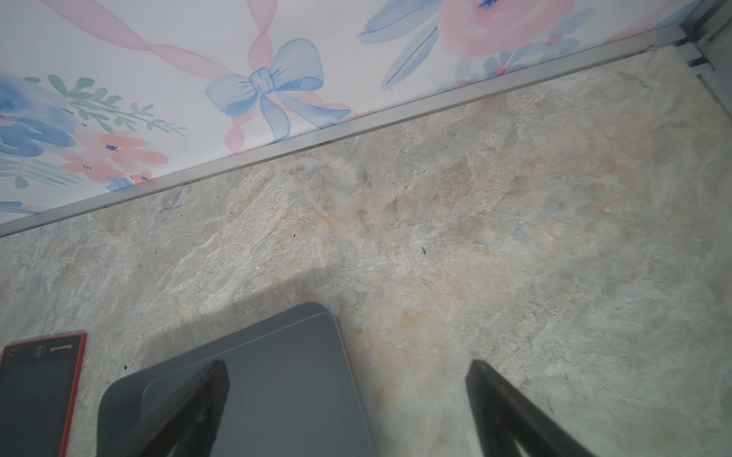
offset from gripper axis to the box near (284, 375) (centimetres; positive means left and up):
[6.7, -15.1]
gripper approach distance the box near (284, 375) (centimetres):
10.6
